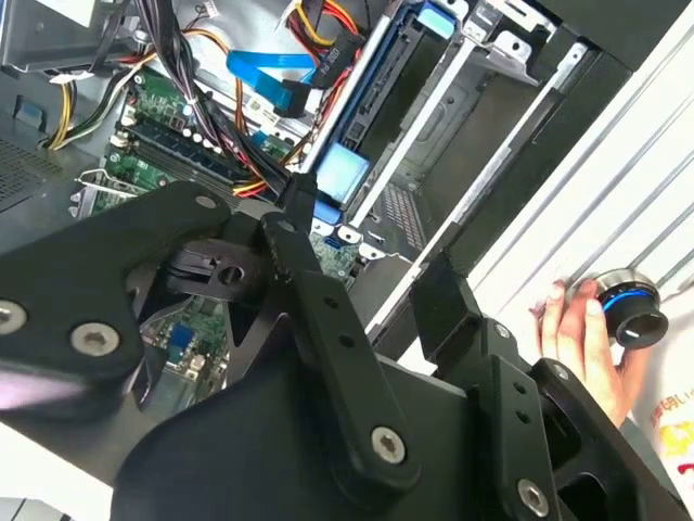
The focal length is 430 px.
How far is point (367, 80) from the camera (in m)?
0.21
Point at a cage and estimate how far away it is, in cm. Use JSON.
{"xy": [377, 96], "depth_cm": 21.0}
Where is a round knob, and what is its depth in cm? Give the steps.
Pixel: (629, 304)
Edge pixels: (621, 268), (643, 347)
Size in the image = sqrt((643 - 621)^2 + (347 - 268)^2) = 82 px
True size ≈ 7.7 cm
Depth = focal length * true size / size in the image = 430 * 7.7 / 82 = 40.4 cm
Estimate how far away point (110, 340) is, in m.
0.06
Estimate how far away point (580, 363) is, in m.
0.42
